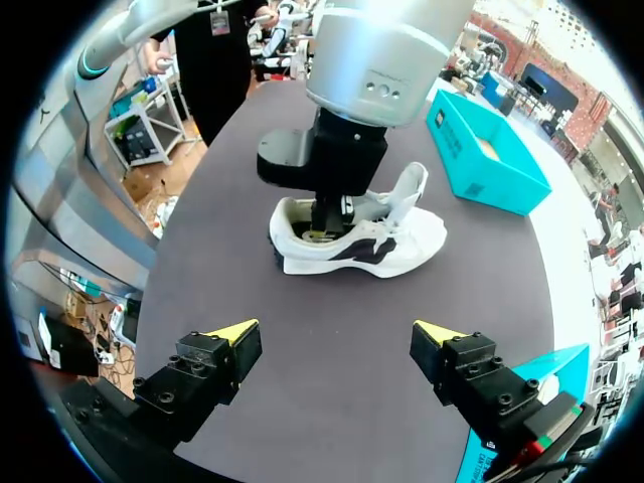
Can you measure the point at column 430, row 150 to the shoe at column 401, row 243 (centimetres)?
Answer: ~38.5 cm
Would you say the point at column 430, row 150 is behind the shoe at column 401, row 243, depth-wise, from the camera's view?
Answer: yep
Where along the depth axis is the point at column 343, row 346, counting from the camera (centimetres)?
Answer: ~29.0 cm
